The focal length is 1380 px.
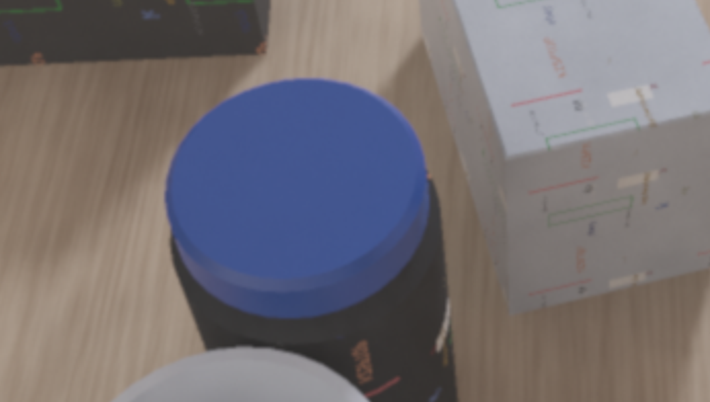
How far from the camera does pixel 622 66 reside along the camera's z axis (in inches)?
14.84

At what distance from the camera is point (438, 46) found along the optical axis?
1.505 ft

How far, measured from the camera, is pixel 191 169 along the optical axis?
31.3 cm

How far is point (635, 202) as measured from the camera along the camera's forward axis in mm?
393

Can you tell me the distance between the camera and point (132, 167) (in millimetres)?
480

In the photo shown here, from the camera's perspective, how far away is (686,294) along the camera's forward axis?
16.91 inches

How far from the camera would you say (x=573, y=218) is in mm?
393
